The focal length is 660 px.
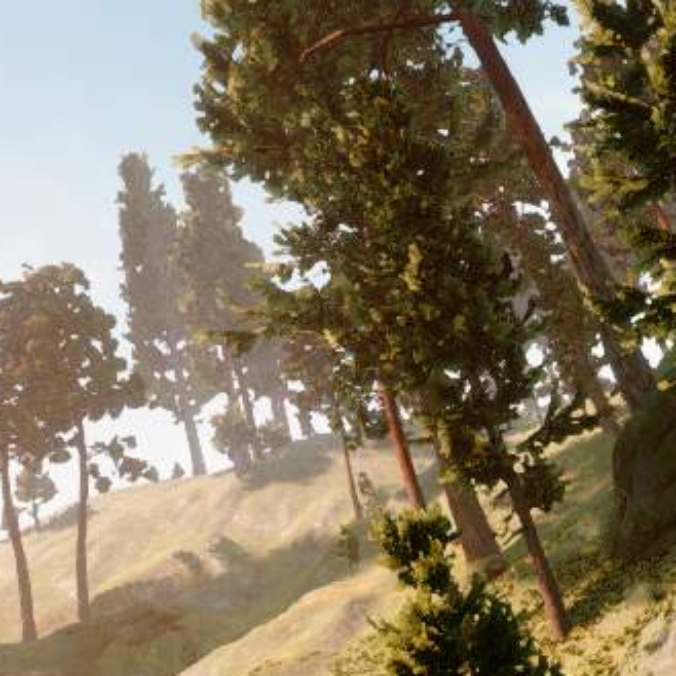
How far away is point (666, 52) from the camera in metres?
15.7

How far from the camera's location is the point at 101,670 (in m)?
56.3

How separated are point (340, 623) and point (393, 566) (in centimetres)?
2957

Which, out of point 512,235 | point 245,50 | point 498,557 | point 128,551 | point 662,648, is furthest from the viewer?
point 128,551

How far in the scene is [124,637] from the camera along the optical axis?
5826 cm

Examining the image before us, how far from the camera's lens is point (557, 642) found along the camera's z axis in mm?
22834

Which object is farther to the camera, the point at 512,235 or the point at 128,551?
the point at 128,551

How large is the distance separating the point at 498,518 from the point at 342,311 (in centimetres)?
2178

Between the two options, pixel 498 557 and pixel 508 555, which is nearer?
pixel 498 557

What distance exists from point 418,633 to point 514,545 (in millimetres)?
32591

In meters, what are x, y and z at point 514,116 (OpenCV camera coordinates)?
(8.53, -10.66, 29.80)

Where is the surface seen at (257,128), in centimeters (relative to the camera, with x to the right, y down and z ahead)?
(-477, -1365, 4332)

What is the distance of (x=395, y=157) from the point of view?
2677cm

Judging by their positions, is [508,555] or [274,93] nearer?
[508,555]

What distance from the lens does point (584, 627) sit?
22219 millimetres

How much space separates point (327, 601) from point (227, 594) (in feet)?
90.0

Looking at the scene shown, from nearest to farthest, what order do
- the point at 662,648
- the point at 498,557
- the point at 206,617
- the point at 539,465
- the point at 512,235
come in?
1. the point at 662,648
2. the point at 539,465
3. the point at 498,557
4. the point at 512,235
5. the point at 206,617

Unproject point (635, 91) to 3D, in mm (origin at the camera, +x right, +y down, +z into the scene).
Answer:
(9897, -8205, 19878)

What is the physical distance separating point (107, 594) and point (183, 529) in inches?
483

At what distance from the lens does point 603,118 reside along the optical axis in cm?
1854

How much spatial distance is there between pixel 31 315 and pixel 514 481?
66.6 m

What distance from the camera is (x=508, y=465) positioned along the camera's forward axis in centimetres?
2379

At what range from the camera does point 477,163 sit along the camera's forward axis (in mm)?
40905
